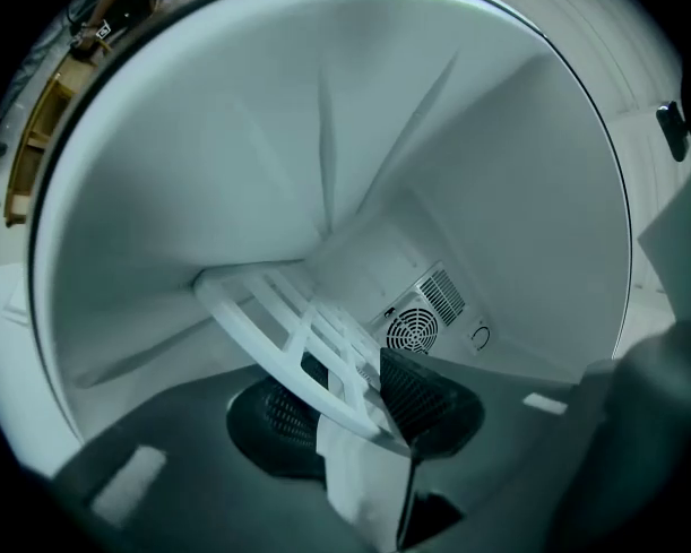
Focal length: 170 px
At which pixel can you see the round fan grille, and how far away, in centimetres?
Answer:
<416, 327>, 22 cm
Distance from the surface at <451, 264> to the surface at <501, 269>, in centimetres? Roughly is fine.
Answer:
7 cm
Depth reading at the surface at <379, 234>, in centimetres? Roughly is fine.
Answer:
21 cm
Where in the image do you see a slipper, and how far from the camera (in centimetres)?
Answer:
slipper not visible
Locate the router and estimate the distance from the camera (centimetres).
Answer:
not in the image
